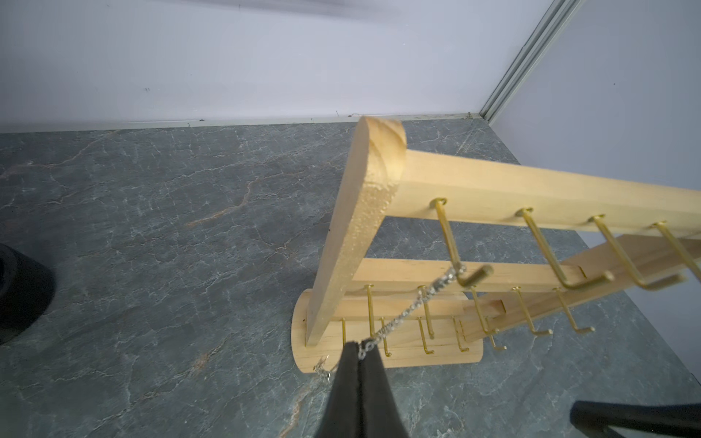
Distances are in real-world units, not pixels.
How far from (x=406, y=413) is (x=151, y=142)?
0.519 m

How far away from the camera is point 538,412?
312 millimetres

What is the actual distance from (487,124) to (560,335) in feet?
1.645

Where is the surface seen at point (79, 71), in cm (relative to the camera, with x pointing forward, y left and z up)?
(35.9, 40.1, 19.8)

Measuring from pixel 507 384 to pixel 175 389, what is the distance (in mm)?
390

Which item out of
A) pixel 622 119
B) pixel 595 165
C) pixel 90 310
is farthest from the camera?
pixel 595 165

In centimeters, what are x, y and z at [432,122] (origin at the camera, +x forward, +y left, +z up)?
(61.0, -19.5, 21.6)

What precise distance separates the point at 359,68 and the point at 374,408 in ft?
1.774

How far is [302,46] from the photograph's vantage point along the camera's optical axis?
1.415 feet

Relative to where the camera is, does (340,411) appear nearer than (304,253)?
Yes

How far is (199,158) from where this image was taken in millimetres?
401

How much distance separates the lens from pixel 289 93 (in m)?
0.487

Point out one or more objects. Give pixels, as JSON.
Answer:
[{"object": "silver necklace", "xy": [413, 307]}]

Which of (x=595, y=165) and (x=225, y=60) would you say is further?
(x=595, y=165)

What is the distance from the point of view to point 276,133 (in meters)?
0.470

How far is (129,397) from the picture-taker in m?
0.238

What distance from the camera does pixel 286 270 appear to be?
33.6 centimetres

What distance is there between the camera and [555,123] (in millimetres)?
579
